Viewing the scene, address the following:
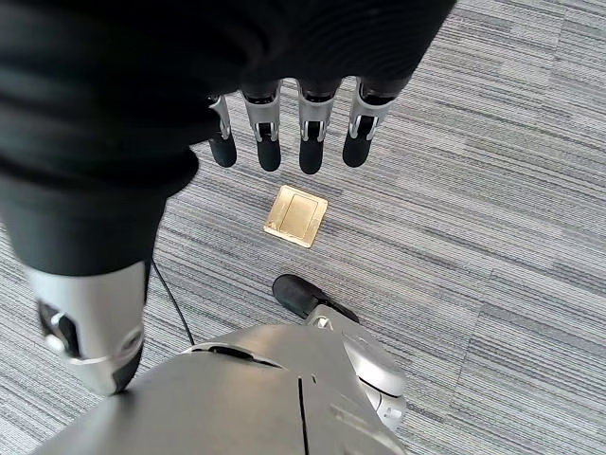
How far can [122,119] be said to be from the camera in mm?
47

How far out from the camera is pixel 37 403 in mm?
603

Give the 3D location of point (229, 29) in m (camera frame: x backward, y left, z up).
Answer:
(-0.051, 0.010, 0.036)

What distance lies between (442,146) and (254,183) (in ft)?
1.27

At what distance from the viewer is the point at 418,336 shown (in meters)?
0.56

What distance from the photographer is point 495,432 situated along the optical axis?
0.53 m

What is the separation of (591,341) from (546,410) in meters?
0.15

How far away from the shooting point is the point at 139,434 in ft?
0.21

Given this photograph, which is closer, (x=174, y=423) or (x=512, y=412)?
(x=174, y=423)

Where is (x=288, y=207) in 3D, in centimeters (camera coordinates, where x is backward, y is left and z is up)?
(-60.3, 0.0, 7.0)

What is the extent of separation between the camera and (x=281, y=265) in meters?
0.59

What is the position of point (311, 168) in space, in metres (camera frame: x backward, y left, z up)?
(-0.207, -0.016, 0.051)

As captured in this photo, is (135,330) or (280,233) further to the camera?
(280,233)

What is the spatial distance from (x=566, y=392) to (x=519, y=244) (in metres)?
0.28

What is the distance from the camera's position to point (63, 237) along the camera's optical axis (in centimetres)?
5.2

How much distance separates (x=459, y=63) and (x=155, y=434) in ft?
2.61

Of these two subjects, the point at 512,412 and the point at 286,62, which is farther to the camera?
the point at 512,412

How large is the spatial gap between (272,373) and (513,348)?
0.62 m

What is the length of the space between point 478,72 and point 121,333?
2.596 feet

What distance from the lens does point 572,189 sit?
1.873 feet

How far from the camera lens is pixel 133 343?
7.4 centimetres
